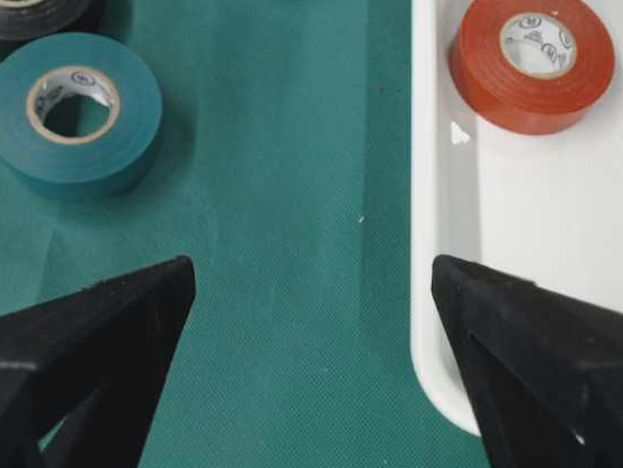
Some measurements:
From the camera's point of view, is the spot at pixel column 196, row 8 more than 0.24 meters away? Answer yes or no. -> yes
